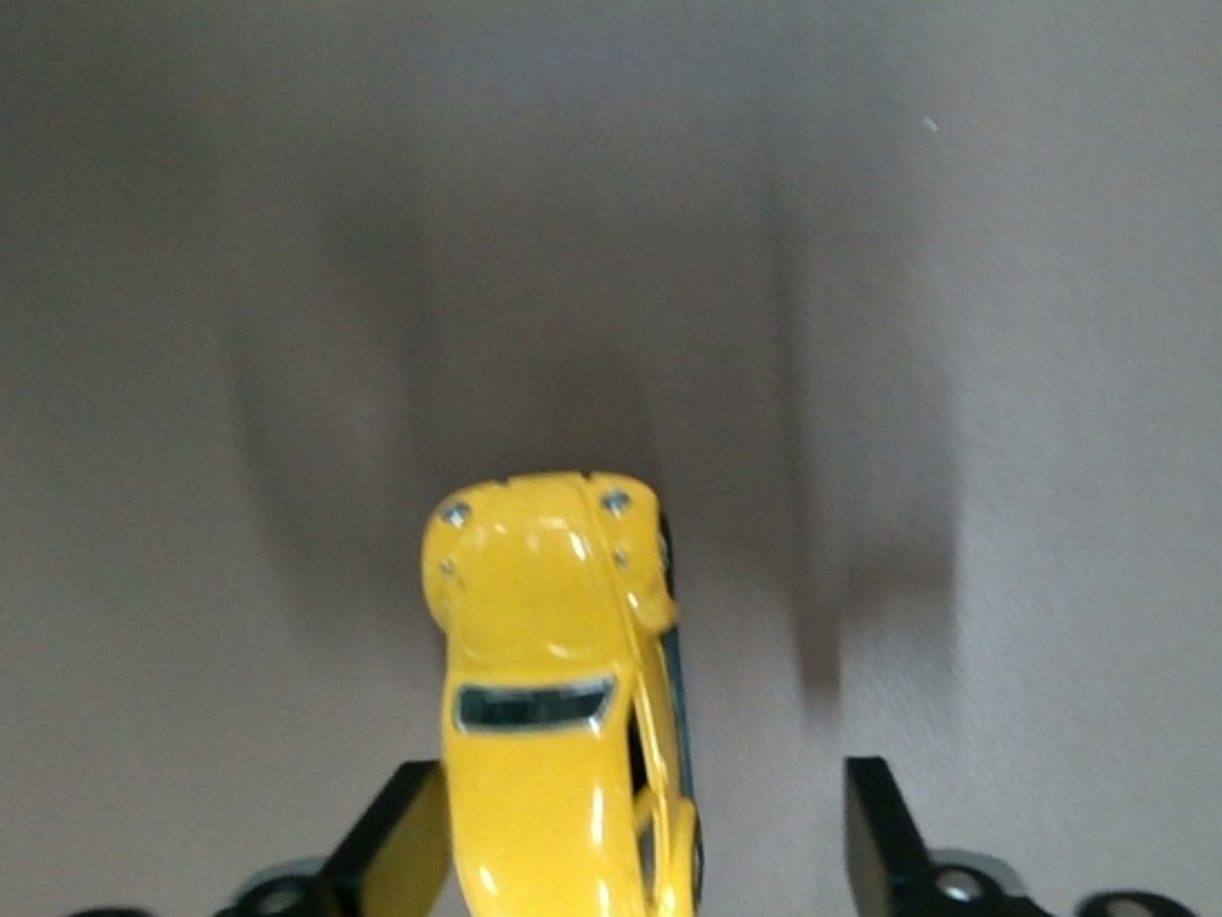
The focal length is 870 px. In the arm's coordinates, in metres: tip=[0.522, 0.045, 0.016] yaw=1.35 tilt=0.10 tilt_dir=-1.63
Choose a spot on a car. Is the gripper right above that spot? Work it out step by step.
Car: at (563, 712)
Where the gripper would land: (646, 784)
Offset right in the picture ~ -0.011 m
Offset up in the picture ~ 0.022 m
Picture right, in the arm's axes = (cos(yaw), sin(yaw)) = (cos(1.35), sin(1.35)) = (0.219, 0.976)
Picture up, in the arm's axes = (-sin(yaw), cos(yaw)) = (-0.976, 0.219)
Move = offset right * picture right + offset up * picture up = -0.011 * (0.219, 0.976) + 0.022 * (-0.976, 0.219) = (-0.024, -0.006) m
Goal = tip + move = (0.522, 0.045) + (-0.024, -0.006) = (0.498, 0.039) m
Length of the move = sqrt((-0.024)**2 + (-0.006)**2) = 0.025 m
Lined up (within 0.02 m)? 0.025 >= 0.02, so no
